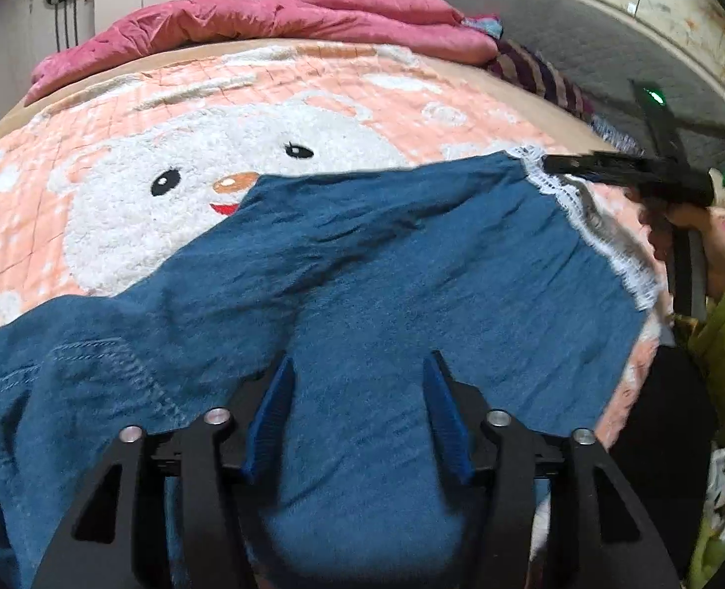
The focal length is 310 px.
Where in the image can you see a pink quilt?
[268, 23]

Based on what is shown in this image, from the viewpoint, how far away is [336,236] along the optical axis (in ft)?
0.499

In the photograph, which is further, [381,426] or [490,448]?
[381,426]

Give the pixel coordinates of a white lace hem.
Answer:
(600, 231)

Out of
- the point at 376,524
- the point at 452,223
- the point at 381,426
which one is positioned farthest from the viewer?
the point at 452,223

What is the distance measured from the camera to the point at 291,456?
0.316ft

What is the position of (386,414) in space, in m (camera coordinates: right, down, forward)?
(0.009, 0.047, 0.113)

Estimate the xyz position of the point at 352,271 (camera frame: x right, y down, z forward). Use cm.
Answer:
(-0.5, -1.1, 15.0)

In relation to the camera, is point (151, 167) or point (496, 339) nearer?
point (496, 339)

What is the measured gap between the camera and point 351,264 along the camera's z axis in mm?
151

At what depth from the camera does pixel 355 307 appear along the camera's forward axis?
0.139m

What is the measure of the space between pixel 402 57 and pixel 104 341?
695 mm

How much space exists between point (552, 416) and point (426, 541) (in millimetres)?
85

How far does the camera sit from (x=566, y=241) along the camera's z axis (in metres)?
0.202

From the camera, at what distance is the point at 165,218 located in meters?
0.164

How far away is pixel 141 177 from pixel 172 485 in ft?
0.717

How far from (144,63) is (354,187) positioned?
76.7 centimetres

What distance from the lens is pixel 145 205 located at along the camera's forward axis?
0.167 m

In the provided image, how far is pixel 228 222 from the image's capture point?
0.145 m
